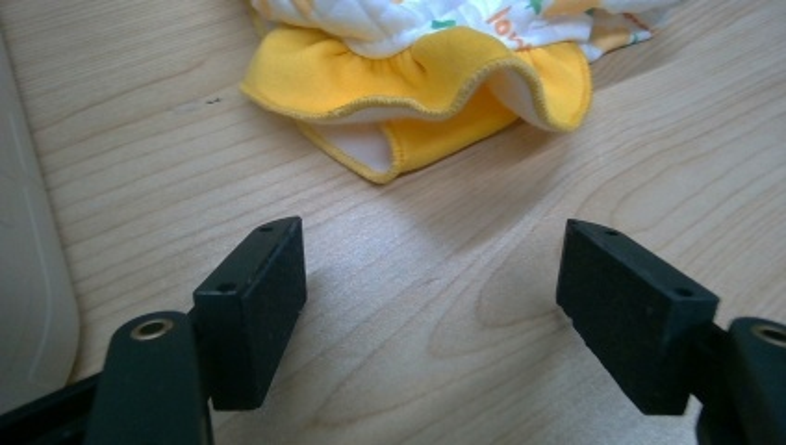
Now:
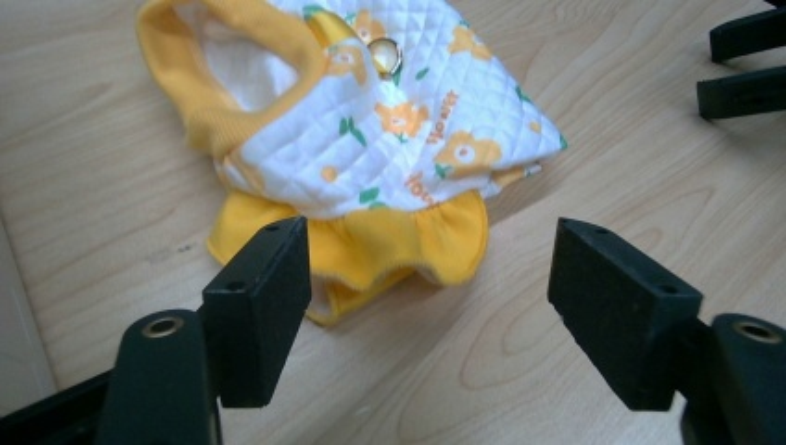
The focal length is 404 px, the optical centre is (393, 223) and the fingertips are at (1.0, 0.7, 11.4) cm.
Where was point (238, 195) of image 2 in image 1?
[280, 30]
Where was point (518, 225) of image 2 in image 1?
[623, 95]
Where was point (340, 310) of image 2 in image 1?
[402, 162]
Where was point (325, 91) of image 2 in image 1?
out of view
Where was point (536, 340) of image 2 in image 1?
[655, 221]
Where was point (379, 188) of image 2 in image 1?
[455, 21]
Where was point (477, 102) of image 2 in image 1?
out of view
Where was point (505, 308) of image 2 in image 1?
[612, 183]
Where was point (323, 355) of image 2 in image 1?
[376, 221]
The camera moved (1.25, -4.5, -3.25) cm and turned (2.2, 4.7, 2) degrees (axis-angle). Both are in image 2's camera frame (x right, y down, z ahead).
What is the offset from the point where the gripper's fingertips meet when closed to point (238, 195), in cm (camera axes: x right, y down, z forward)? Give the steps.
In image 1: (280, 30)
Lens distortion: small
With the camera's turn undone = (280, 30) rotated by (-2.2, -4.7, -2) degrees = (239, 48)
Shift in y = 48 − 195 = -147 px
Pixels from centre = 48 − 223 = -175 px
Depth = (focal length × move down − pixels from centre × move ahead) ÷ shift = (404 × (-4.5) − (-175) × (-3.25)) ÷ (-147) = (-1818 − 568.75) ÷ (-147) = -2386.75 ÷ (-147) = 16.2 cm
Right of the camera = (x − centre x) × depth ÷ focal length = (238 − 393) × 16.2 ÷ 404 = -6.2 cm
Down from the camera = (y − centre y) × depth ÷ focal length = (195 − 223) × 16.2 ÷ 404 = -1.1 cm
Offset = (right, down, depth) − fingertips = (-6.2, -1.1, 16.2) − (1.0, 0.7, 11.4) = (-7.2, -1.8, 4.8) cm
Would closing now pinch that exact spot? no
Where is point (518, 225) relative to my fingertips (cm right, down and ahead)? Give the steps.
In image 1: (623, 95)
Lens distortion: small
With the camera's turn undone = (623, 95) rotated by (-2.2, -4.7, -2) degrees = (575, 110)
Shift in y = 110 − 225 = -115 px
Pixels from centre = 110 − 223 = -113 px
Depth = (focal length × move down − pixels from centre × move ahead) ÷ shift = (404 × (-4.5) − (-113) × (-3.25)) ÷ (-115) = (-1818 − 367.25) ÷ (-115) = -2185.25 ÷ (-115) = 19.0 cm
Right of the camera = (x − centre x) × depth ÷ focal length = (518 − 393) × 19.0 ÷ 404 = 5.9 cm
Down from the camera = (y − centre y) × depth ÷ focal length = (225 − 223) × 19.0 ÷ 404 = 0.1 cm
Offset = (right, down, depth) − fingertips = (5.9, 0.1, 19.0) − (1.0, 0.7, 11.4) = (4.9, -0.6, 7.6) cm
Would closing now pinch that exact spot? no
